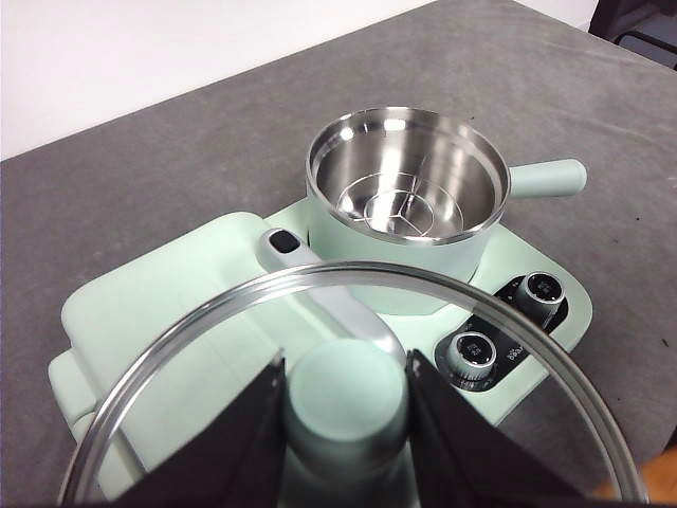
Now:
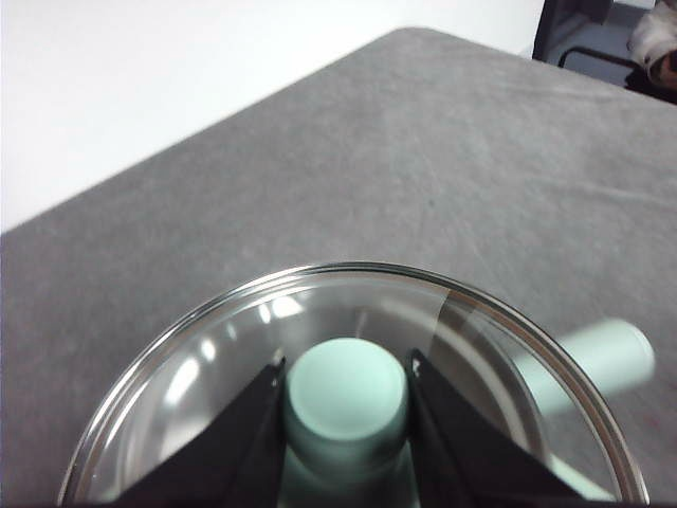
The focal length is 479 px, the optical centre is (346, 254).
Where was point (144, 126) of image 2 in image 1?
[268, 38]
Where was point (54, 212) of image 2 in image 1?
[203, 91]
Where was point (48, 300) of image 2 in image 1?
[206, 142]
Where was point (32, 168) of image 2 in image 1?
[195, 56]
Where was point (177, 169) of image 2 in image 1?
[288, 74]
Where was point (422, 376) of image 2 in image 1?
on the gripper
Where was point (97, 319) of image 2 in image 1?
[239, 156]
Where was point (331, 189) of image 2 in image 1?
[400, 100]
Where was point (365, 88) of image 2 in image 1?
[434, 33]
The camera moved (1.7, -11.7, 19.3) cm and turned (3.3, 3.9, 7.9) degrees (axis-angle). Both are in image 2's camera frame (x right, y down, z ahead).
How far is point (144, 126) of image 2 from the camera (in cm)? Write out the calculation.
Match in image 1: (268, 38)
Lens distortion: small
Corrected for the turn = (268, 38) rotated by (-3.3, -3.9, -7.9) degrees = (209, 82)
Shift in x = 209 − 144 = 65 px
Pixels from centre = 209 − 346 = -137 px
Depth = (focal length × move right − pixels from centre × move ahead) / shift = (479 × 1.7 − (-137) × 19.3) / 65 = (814.3 − (-2644.1)) / 65 = 3458.4 / 65 = 53.2 cm
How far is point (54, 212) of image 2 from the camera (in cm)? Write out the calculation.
Match in image 1: (203, 91)
Lens distortion: small
Corrected for the turn = (203, 91) rotated by (-3.3, -3.9, -7.9) degrees = (150, 141)
Shift in x = 150 − 54 = 96 px
Pixels from centre = 150 − 346 = -196 px
Depth = (focal length × move right − pixels from centre × move ahead) / shift = (479 × 1.7 − (-196) × 19.3) / 96 = (814.3 − (-3782.8)) / 96 = 4597.1 / 96 = 47.9 cm
